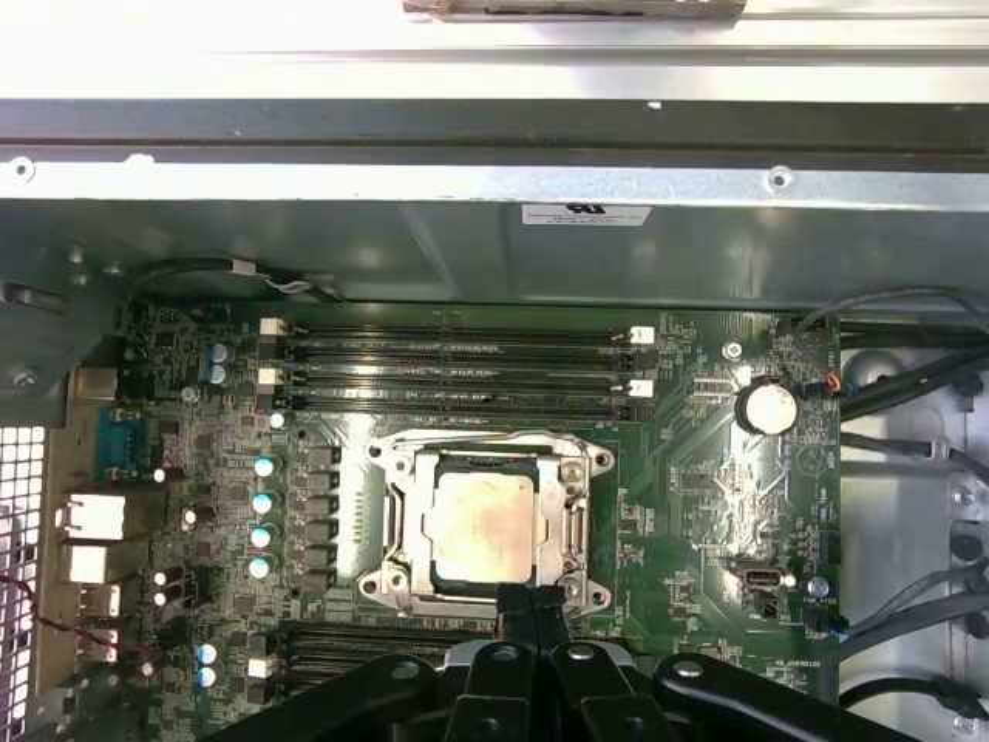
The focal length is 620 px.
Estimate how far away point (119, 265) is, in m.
0.208
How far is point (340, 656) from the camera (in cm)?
24.9
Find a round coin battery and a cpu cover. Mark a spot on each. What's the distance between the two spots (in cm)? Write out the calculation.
Round coin battery: pixel (767, 407), depth ~ 24.4 cm
Cpu cover: pixel (575, 520), depth ~ 24.4 cm
Gap across the image ~ 8.9 cm
Depth gap = 24.4 - 24.4 = 0.0 cm
Distance = sqrt(gap across the image**2 + depth gap**2) = sqrt(8.9**2 + 0.0**2) = 8.9 cm
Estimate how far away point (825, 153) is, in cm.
10.6
